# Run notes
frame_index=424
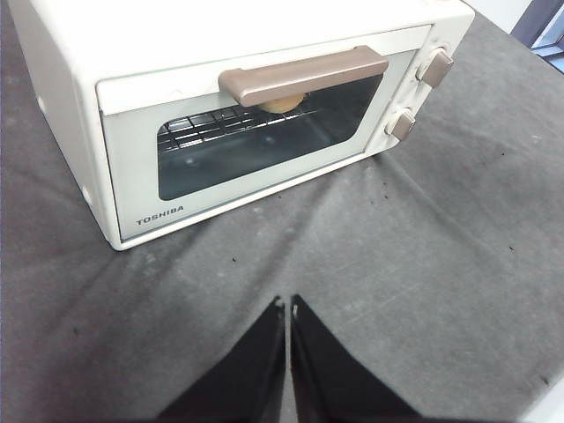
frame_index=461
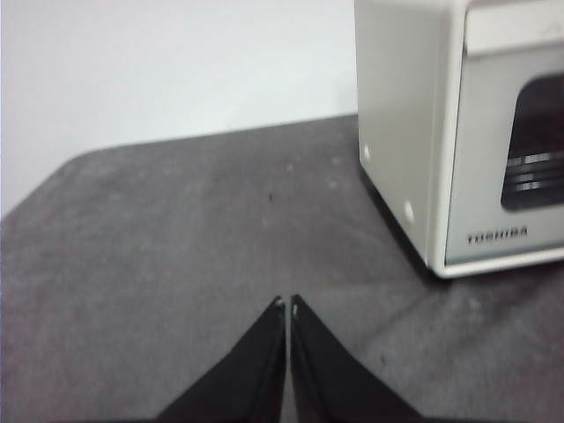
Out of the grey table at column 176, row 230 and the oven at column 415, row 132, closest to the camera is the oven.
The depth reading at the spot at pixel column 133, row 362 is 11.1 inches.
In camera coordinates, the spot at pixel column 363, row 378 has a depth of 3.0 inches.
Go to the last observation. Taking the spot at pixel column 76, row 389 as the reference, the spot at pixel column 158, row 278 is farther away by 3.7 inches.
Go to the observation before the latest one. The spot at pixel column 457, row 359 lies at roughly 15.1 inches from the camera.
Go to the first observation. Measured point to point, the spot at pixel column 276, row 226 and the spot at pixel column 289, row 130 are 4.8 inches apart.
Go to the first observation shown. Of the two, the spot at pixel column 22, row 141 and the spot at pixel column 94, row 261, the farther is the spot at pixel column 22, row 141.
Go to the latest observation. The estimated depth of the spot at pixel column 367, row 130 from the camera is 15.8 inches.
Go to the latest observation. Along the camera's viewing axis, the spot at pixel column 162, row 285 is 13.9 inches out.
